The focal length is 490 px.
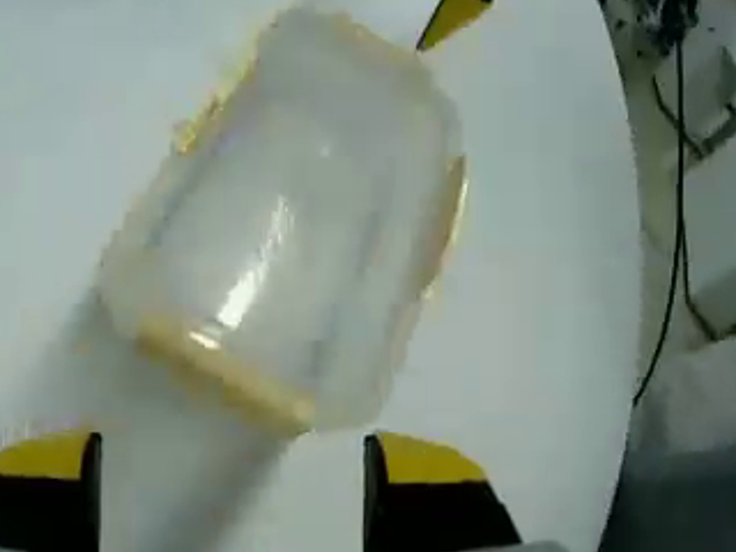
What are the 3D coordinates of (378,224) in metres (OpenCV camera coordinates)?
(0.006, -0.030, 0.284)

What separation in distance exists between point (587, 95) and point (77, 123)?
0.52m

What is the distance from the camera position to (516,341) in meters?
0.31

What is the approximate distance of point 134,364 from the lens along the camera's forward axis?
0.641 ft

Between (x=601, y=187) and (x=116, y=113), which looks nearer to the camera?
(x=116, y=113)

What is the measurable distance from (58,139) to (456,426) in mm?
270

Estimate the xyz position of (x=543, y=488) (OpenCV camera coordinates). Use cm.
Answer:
(12.3, 14.0, 28.6)

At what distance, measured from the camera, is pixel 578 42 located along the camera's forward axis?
0.56 m

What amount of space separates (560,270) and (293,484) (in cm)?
25.0

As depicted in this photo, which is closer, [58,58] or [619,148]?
[58,58]

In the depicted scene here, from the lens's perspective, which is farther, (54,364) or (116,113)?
(116,113)

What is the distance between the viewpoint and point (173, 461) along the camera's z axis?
0.625 ft

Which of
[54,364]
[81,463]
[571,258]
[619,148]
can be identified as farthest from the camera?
[619,148]

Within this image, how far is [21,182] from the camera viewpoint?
0.19 meters

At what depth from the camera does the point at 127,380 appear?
0.19 metres

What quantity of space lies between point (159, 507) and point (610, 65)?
0.71 m

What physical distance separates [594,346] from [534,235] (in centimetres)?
10.0

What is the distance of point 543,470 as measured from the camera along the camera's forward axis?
29.0 centimetres

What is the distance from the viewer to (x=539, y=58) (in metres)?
0.47

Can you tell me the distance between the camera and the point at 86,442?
9.2cm

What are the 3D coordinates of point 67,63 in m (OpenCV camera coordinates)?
(-0.171, -0.124, 0.224)

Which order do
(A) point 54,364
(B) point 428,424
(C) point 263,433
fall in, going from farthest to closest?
1. (B) point 428,424
2. (C) point 263,433
3. (A) point 54,364

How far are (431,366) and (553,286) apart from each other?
13.3 cm
